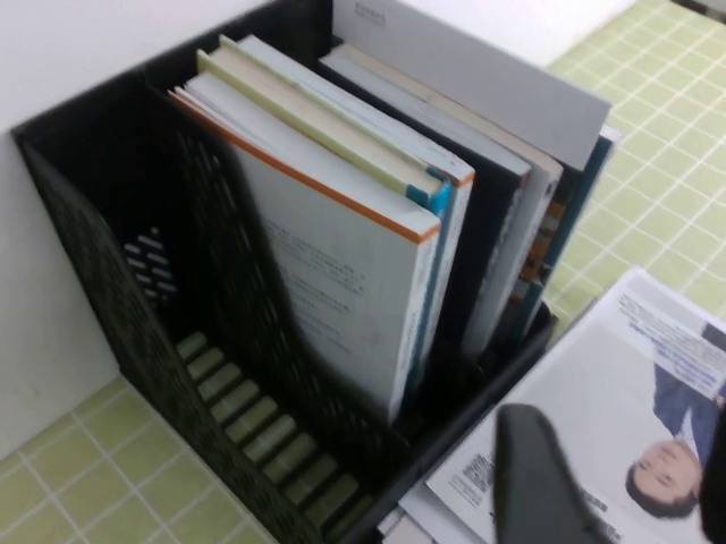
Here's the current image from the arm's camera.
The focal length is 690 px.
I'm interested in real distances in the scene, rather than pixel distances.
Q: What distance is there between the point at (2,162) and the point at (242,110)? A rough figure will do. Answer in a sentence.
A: The distance is about 0.14 m.
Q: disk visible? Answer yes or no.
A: No
